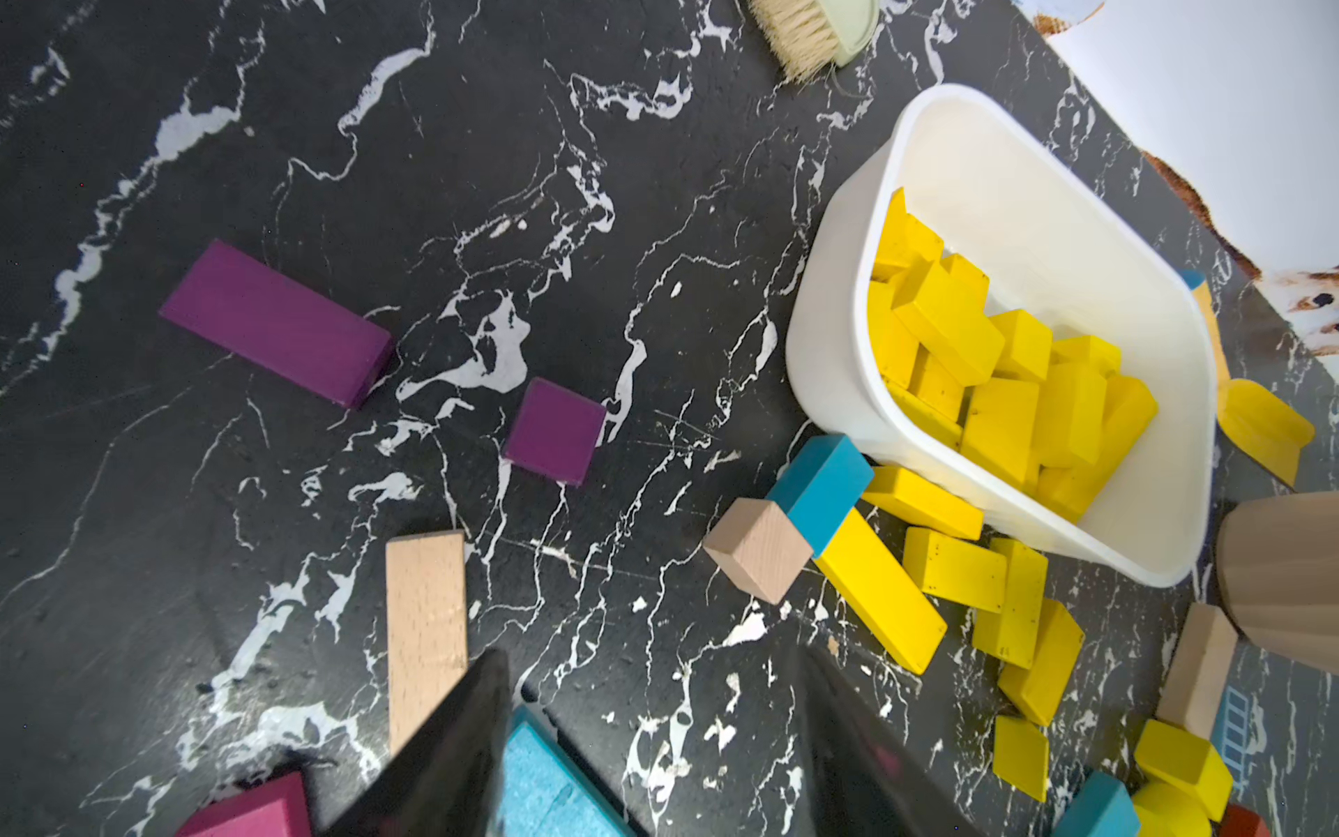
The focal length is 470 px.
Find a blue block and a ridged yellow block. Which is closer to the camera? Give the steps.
Blue block: at (825, 480), depth ≈ 21.1 cm
Ridged yellow block: at (1034, 687), depth ≈ 25.7 cm
Comparison: 21.1 < 25.7
Answer: blue block
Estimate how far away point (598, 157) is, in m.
0.218
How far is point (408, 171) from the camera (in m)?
0.188
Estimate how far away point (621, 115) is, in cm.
22.4
